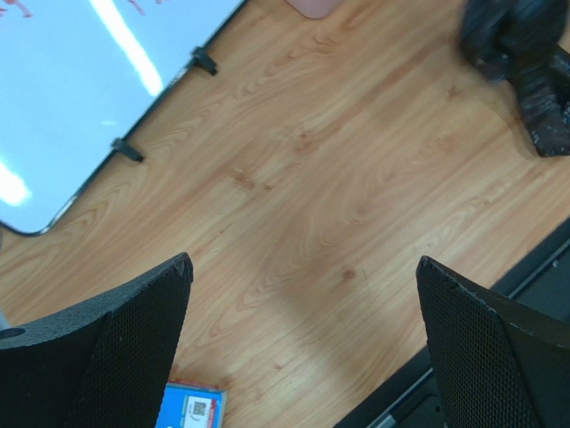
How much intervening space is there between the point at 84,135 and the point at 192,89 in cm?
14.1

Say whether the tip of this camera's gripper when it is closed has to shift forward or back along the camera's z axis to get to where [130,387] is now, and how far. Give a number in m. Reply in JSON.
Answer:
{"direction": "back", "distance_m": 0.049}

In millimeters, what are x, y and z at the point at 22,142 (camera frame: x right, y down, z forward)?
(-280, -76, 425)

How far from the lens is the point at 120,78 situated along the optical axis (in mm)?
450

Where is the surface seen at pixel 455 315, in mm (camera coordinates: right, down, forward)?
(49, 29, 107)

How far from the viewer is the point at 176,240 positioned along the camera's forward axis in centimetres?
47.1

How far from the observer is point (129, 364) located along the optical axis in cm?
9.9

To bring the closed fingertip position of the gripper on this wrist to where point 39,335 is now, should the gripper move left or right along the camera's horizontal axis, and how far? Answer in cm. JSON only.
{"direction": "left", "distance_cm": 5.4}

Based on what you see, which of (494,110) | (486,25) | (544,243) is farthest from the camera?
(494,110)

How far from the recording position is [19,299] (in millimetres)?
474

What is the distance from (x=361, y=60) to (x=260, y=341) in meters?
0.369

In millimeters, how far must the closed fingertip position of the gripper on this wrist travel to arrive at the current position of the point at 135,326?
67

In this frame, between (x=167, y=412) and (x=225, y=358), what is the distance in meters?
0.081

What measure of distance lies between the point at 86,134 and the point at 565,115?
0.549m

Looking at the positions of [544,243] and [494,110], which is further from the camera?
[494,110]

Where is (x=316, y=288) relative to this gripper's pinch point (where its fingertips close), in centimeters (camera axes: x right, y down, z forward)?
(3.0, 6.6, 29.9)

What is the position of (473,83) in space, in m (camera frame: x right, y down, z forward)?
(0.239, -0.165, 0.475)

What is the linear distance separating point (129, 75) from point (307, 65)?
8.47 inches

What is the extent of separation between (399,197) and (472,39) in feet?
0.624

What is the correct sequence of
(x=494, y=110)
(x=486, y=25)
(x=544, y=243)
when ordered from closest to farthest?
(x=486, y=25) → (x=544, y=243) → (x=494, y=110)

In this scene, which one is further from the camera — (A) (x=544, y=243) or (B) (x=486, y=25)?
(A) (x=544, y=243)

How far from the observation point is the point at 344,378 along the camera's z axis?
0.428 m

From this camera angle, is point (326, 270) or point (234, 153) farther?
point (234, 153)

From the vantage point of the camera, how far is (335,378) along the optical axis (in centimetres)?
42.9

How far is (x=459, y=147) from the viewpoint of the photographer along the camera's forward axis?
46.3 cm

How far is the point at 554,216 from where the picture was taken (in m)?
0.439

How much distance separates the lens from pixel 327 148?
47.6cm
